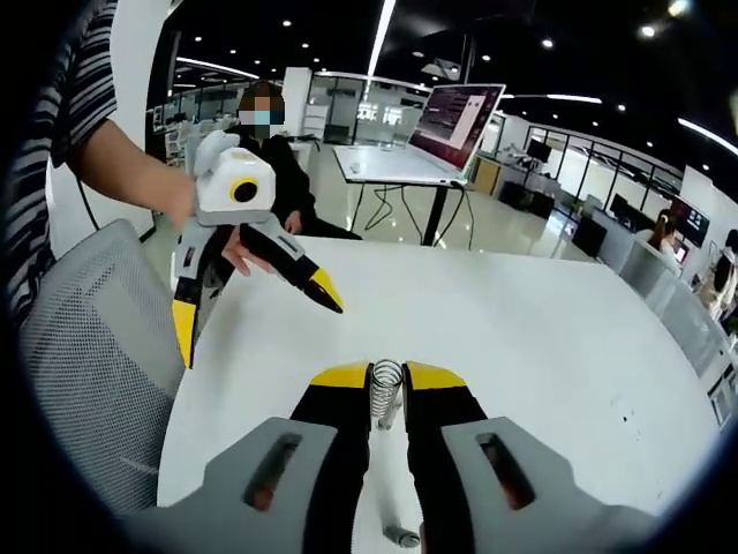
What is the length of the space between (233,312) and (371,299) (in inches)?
8.17

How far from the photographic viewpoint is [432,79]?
415.2 centimetres

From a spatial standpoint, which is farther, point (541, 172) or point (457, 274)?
point (541, 172)

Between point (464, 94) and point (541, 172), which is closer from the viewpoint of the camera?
point (464, 94)

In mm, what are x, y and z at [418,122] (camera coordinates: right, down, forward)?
(126, -471, 702)

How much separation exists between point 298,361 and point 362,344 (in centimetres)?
8.3

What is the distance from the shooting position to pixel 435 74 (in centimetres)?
391.8

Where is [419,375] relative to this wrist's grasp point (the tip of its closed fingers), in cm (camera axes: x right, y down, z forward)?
(1.4, -1.3, -2.4)

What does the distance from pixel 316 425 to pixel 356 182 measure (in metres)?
0.42

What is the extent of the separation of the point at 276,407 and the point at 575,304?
646 mm

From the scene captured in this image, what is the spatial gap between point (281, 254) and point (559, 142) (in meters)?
6.22

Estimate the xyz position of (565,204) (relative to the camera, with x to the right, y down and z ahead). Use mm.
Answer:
(3946, -1298, 3975)

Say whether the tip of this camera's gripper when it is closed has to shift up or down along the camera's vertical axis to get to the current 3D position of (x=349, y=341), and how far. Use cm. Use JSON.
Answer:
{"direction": "down", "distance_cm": 3.2}

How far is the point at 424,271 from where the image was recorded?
18.39 inches

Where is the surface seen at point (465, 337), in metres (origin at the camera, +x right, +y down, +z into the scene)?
(0.125, 0.105, 0.332)

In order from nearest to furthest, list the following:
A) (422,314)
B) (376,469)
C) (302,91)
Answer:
(376,469), (422,314), (302,91)

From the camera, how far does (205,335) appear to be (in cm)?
24.4

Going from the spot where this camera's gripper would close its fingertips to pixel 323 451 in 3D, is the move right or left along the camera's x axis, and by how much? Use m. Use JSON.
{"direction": "left", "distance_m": 0.018}

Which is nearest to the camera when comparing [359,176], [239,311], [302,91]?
[239,311]

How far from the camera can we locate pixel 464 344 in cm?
31.9

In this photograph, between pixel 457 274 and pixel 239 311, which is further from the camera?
pixel 457 274

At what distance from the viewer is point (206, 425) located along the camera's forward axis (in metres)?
0.15

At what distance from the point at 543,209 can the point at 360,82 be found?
466.5 centimetres

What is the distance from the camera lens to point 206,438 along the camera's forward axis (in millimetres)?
141

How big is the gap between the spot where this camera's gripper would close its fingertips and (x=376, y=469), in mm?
124

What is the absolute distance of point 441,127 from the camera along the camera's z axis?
0.57m

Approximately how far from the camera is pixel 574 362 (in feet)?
0.98
